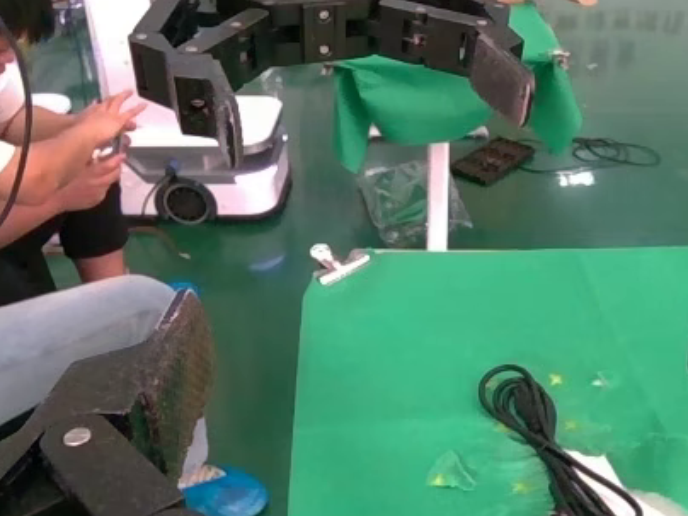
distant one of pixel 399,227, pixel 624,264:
Pixel 399,227.
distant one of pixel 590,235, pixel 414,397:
Pixel 590,235.
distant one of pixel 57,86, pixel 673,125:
Pixel 57,86.
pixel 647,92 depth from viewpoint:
2.88 m.
